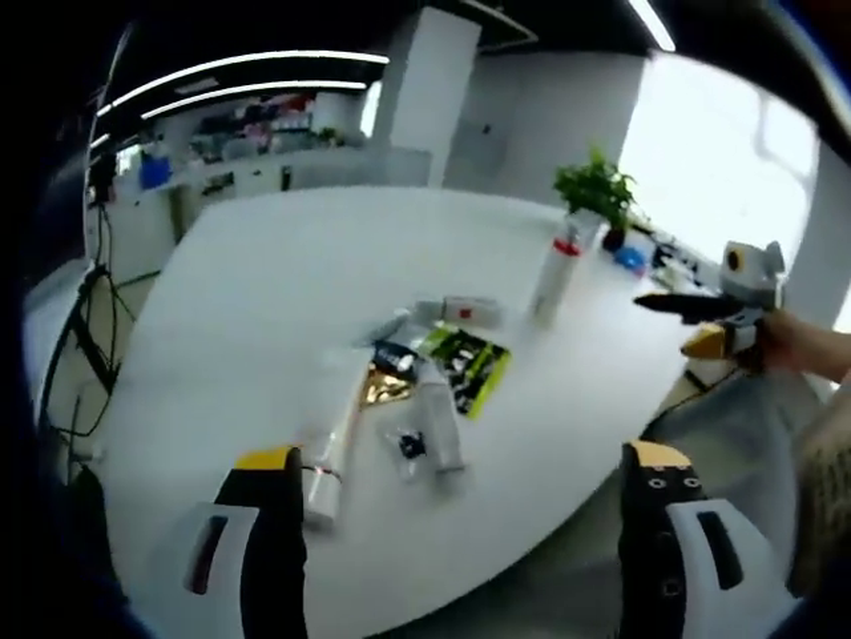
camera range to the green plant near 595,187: 86.9cm.
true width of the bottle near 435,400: 3.2cm.
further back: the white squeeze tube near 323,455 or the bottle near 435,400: The bottle.
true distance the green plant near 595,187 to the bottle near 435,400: 102.4cm.
